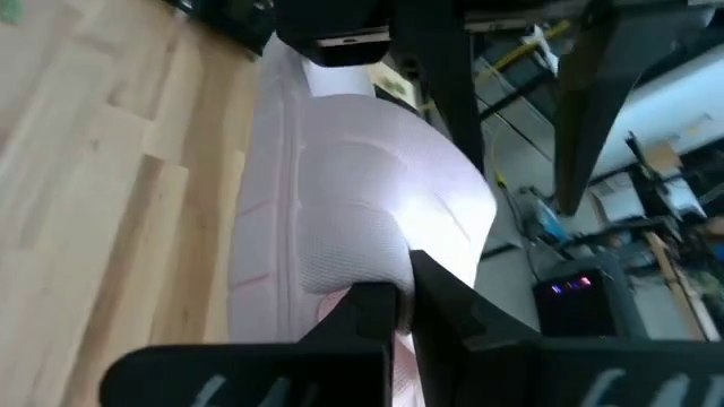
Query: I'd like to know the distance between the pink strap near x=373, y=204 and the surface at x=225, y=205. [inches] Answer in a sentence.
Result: Between the pink strap near x=373, y=204 and the surface at x=225, y=205, the distance is 13.1 inches.
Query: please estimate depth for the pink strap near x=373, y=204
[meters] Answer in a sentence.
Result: Looking through the camera, the pink strap near x=373, y=204 is about 0.105 meters away.
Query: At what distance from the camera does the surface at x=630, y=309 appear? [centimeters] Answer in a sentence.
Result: The distance from the camera to the surface at x=630, y=309 is 254.9 centimeters.
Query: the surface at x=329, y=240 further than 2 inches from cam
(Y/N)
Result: Y
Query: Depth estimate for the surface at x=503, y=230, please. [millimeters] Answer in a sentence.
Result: Relative to the camera, the surface at x=503, y=230 sits at a depth of 2864 millimeters.
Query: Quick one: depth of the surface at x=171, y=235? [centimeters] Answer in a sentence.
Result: In this image, the depth of the surface at x=171, y=235 is roughly 34.6 centimeters.
